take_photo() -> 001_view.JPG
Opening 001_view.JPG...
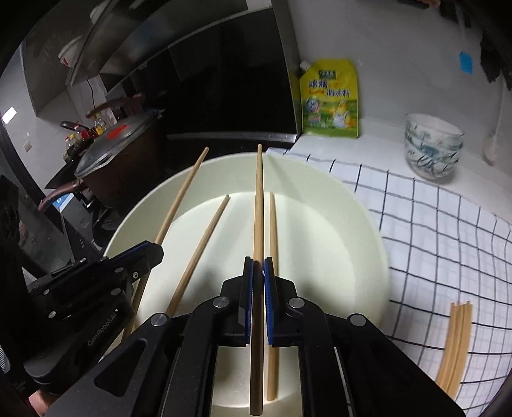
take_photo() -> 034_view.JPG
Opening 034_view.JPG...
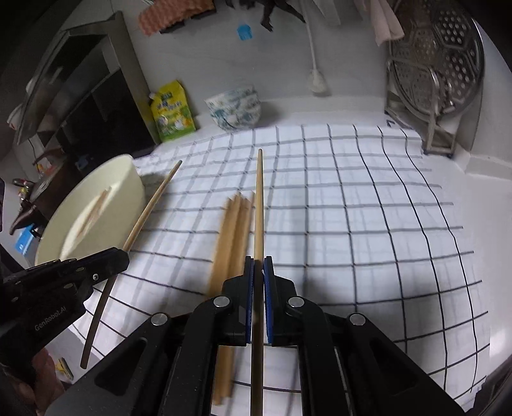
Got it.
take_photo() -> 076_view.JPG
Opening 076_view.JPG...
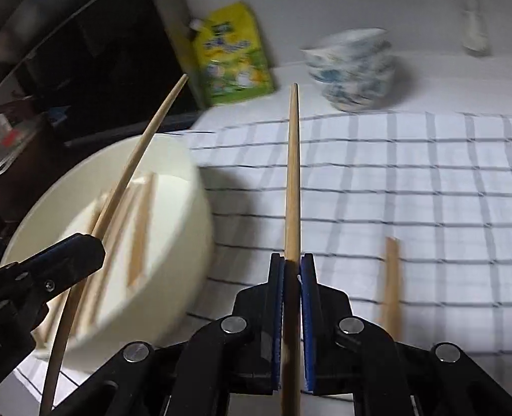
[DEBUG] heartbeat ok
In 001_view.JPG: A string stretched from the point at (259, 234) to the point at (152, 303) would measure 16.5 cm.
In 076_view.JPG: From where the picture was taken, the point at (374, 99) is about 36.9 cm away.
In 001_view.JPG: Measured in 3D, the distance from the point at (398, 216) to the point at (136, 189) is 39.7 cm.
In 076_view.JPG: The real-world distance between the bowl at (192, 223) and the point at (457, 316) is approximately 21.5 cm.
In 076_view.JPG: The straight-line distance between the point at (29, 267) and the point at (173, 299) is 13.3 cm.
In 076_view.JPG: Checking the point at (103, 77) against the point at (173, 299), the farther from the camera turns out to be the point at (103, 77).
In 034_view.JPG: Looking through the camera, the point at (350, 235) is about 19.0 cm away.
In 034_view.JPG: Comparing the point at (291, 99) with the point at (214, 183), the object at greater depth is the point at (291, 99).
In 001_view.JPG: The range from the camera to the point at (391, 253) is 19.5 cm.
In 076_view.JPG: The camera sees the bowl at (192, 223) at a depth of 24.4 cm.
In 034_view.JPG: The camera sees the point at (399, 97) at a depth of 33.9 cm.
